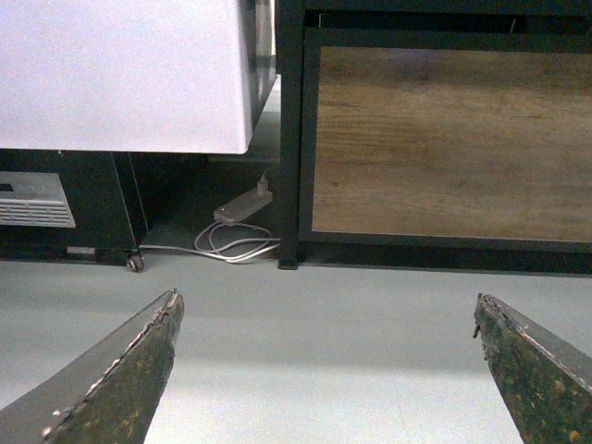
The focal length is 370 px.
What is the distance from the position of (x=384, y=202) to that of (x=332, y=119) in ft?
0.722

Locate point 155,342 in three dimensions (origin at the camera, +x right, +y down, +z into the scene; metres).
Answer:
(-0.031, 0.026, 0.083)

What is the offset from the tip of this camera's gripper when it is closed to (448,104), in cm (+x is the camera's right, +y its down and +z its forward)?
(28.5, -25.5, 60.3)

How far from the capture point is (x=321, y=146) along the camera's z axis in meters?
0.765

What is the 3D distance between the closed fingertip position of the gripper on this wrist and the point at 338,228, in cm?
78.1

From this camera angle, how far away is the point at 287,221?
866 millimetres

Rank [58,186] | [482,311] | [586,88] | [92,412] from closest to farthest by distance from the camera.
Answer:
[92,412] → [482,311] → [586,88] → [58,186]

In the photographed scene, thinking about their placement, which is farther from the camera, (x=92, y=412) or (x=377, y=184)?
(x=377, y=184)

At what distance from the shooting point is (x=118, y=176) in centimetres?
84.5

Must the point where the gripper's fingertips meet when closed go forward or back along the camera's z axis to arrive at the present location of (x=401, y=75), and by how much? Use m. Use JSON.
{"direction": "forward", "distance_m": 0.581}

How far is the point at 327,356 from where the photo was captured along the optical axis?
74.1 centimetres

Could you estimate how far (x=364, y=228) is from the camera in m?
0.874

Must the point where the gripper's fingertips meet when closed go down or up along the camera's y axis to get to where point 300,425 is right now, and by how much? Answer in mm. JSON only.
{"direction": "down", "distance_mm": 320}

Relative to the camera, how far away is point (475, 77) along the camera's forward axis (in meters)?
0.675

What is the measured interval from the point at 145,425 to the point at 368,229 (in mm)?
819

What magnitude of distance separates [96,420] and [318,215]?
801 millimetres

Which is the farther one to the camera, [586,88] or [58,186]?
[58,186]

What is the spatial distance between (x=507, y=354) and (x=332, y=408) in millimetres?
638

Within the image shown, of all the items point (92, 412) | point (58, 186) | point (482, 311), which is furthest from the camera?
point (58, 186)

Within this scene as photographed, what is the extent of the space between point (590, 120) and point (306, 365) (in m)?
0.728

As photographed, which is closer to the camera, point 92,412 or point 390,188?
point 92,412

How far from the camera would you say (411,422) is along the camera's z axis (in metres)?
0.630

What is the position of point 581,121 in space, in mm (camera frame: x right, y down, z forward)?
(555, -202, 709)

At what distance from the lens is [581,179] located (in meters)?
0.774

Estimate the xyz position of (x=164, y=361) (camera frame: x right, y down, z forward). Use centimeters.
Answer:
(-3.2, 3.3, 8.9)

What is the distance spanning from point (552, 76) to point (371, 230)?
45.7 cm

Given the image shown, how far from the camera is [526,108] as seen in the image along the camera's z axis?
27.63 inches
